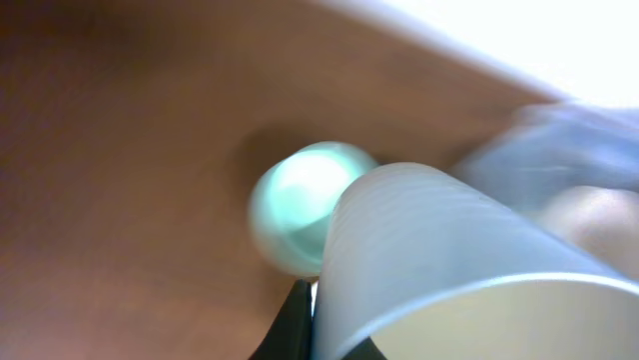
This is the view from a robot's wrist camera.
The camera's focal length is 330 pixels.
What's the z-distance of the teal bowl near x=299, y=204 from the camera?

0.342 metres.

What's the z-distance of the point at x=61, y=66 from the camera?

0.314 metres.

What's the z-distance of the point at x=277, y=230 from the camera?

0.332 metres.

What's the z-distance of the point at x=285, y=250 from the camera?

0.329 metres.

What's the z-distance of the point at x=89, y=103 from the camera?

0.313 metres.

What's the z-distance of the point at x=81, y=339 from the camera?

0.271 metres.

